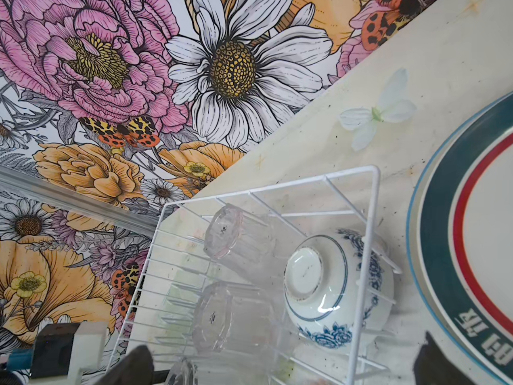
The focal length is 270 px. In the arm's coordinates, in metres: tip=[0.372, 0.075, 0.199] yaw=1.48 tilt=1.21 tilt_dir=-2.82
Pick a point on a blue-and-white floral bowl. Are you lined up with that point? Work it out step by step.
Blue-and-white floral bowl: pixel (323, 264)
Where the gripper would land, going straight down: (460, 375)
Error right in the picture ≈ -0.059 m
Error up in the picture ≈ 0.078 m
Picture right, in the arm's axes = (cos(yaw), sin(yaw)) = (cos(1.48), sin(1.48)) = (0.091, 0.996)
Picture up, in the arm's axes = (-sin(yaw), cos(yaw)) = (-0.996, 0.091)
Move = error right · picture right + error up · picture up = -0.059 · (0.091, 0.996) + 0.078 · (-0.996, 0.091) = (-0.083, -0.052) m
Goal = tip + move = (0.372, 0.075) + (-0.083, -0.052) = (0.289, 0.023) m
Distance to move = √((-0.083)² + (-0.052)²) = 0.098 m
Lined up (within 0.02 m)? 0.098 ≥ 0.02, so no
